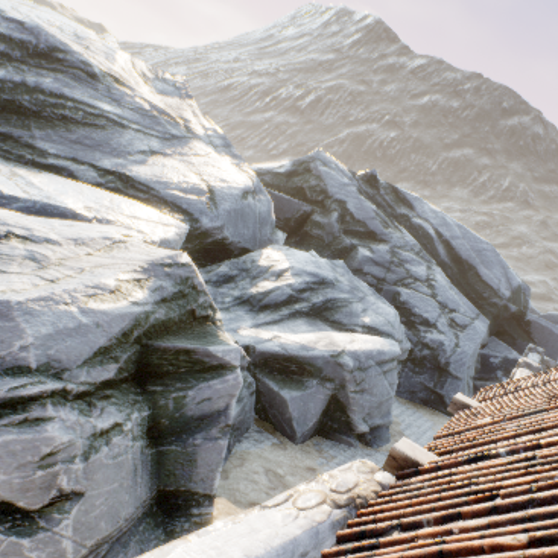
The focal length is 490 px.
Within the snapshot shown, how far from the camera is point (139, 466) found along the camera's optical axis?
238 inches

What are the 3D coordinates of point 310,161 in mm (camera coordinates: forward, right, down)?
(22351, 1599, -5109)

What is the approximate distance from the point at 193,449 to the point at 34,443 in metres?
2.57

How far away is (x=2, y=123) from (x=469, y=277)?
692 inches

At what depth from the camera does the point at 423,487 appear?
3.54 metres

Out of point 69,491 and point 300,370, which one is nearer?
point 69,491

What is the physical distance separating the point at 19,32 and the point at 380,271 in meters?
12.7

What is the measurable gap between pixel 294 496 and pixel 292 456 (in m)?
6.89

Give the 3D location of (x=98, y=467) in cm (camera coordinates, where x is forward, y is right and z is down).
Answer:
(523, -182, 197)

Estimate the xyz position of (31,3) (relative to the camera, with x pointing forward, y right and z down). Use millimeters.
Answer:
(18126, -7656, -8655)

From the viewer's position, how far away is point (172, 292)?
23.3 feet

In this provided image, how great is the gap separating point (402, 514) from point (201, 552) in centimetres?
132

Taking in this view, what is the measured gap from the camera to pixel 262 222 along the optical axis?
16188 mm

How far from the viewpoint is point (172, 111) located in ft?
57.5

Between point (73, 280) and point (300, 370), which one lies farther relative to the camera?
point (300, 370)

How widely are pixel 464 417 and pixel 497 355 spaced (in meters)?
15.2

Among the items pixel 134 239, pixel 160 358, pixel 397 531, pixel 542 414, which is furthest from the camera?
pixel 134 239

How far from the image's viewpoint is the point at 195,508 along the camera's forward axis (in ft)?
22.8

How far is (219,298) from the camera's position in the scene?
13.1m

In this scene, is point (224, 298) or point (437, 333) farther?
point (437, 333)

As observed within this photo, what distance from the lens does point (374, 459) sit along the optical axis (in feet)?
36.3

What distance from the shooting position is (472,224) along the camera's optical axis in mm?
70223

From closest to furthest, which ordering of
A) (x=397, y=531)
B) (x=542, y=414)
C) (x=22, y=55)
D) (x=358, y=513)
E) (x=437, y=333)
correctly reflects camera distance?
(x=397, y=531) < (x=358, y=513) < (x=542, y=414) < (x=22, y=55) < (x=437, y=333)
